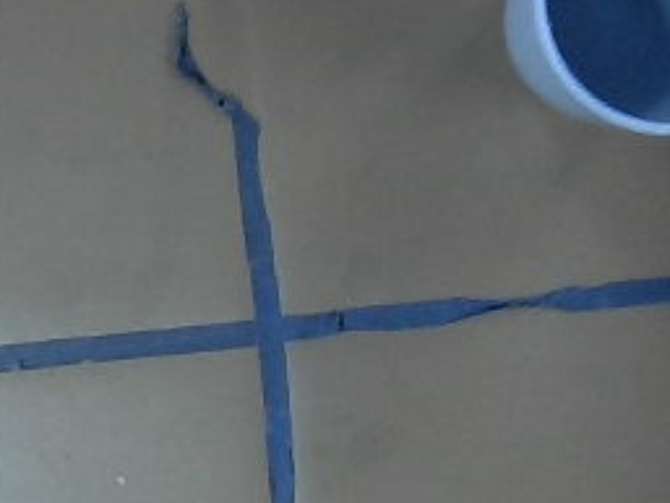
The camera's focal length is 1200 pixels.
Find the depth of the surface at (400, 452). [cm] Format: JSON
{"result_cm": 45.3}

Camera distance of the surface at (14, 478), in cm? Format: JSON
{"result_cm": 44.9}

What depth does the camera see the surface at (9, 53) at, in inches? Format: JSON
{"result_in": 17.1}

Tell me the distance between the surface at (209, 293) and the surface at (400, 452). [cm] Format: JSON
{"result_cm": 9.4}

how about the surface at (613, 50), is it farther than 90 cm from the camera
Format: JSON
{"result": false}

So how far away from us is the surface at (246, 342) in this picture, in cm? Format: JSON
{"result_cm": 44.7}

